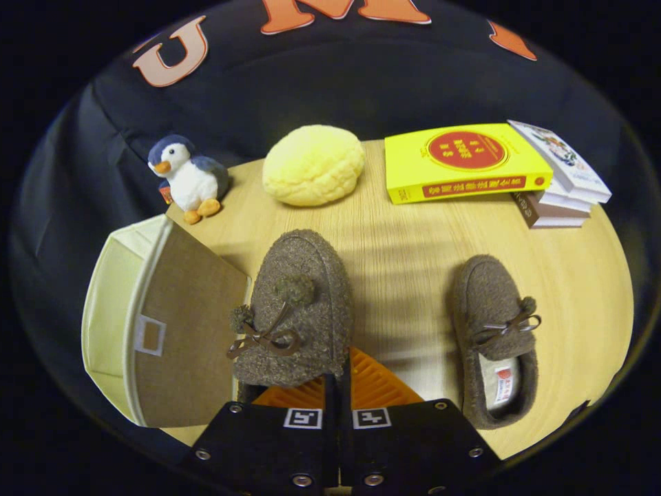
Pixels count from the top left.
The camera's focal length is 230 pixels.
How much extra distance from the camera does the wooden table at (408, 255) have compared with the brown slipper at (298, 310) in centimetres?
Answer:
16.8
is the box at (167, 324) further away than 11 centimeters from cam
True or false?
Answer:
True
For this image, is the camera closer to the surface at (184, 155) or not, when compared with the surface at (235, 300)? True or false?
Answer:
False
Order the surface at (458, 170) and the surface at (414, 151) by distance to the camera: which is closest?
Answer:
surface at (458, 170)
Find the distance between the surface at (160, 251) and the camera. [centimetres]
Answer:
17.7
